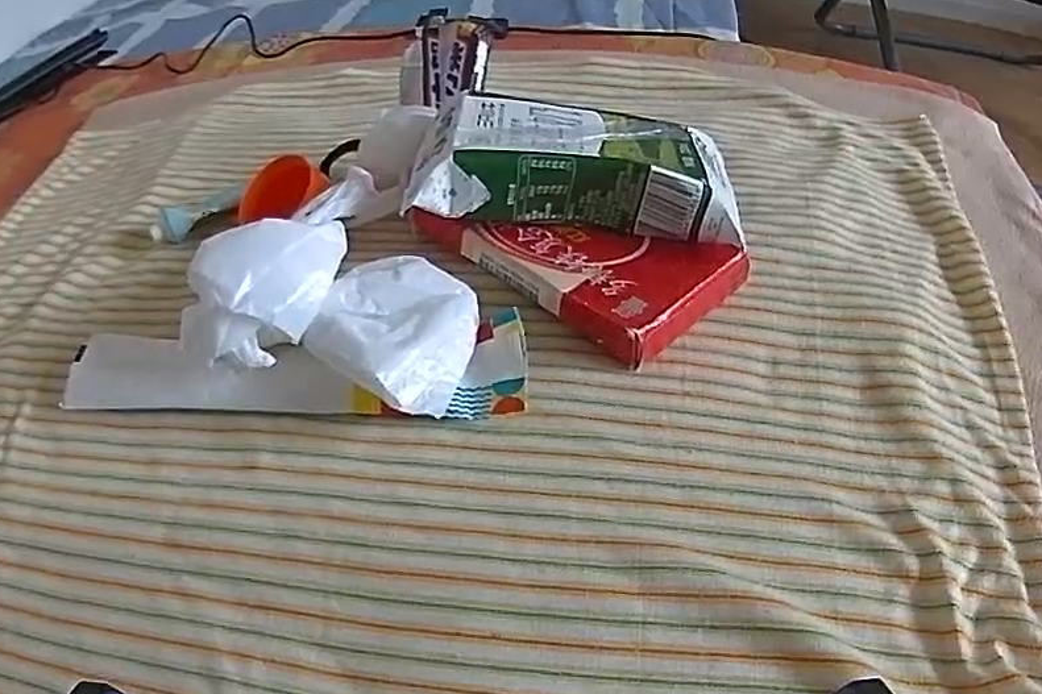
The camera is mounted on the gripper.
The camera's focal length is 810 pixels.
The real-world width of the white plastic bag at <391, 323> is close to 6 cm.
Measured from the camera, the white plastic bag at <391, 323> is 29 cm away.
